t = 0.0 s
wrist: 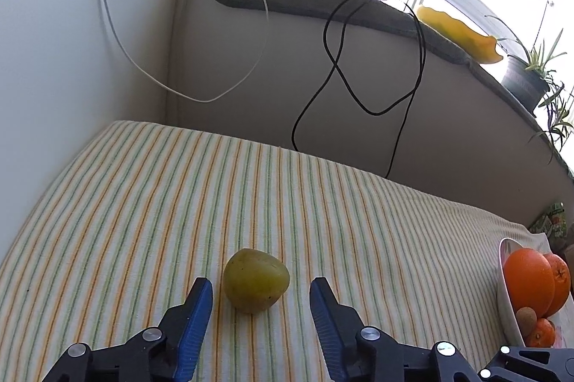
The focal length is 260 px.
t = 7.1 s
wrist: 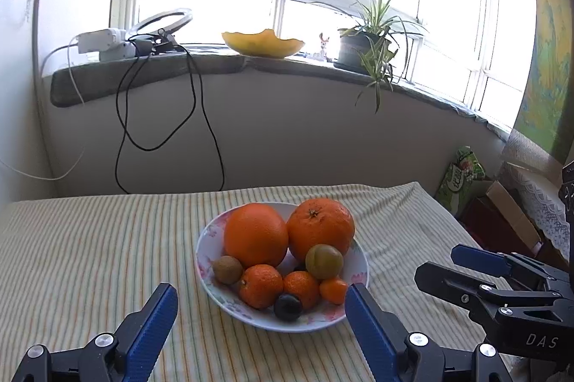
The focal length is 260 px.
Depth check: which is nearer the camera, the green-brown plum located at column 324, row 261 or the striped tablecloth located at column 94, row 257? green-brown plum
